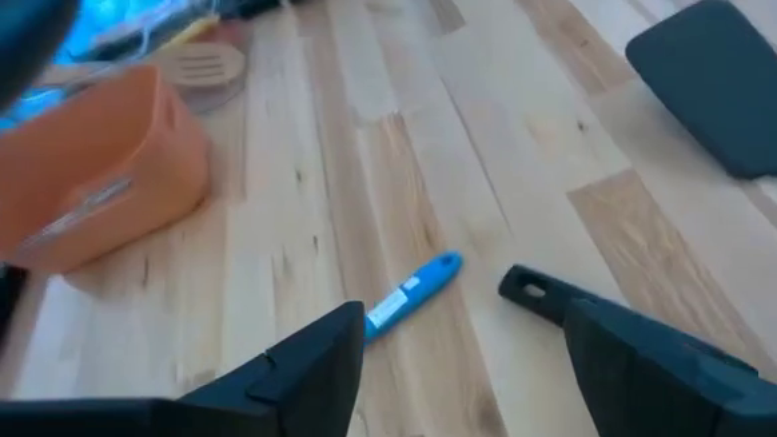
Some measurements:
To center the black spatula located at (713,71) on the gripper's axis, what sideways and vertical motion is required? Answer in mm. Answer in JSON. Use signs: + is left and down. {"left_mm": -166, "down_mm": -66}
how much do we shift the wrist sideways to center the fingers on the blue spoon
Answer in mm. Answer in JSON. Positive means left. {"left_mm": 14}
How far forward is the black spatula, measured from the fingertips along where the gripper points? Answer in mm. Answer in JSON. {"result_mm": 193}
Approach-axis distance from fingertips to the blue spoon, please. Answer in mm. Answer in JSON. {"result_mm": 150}
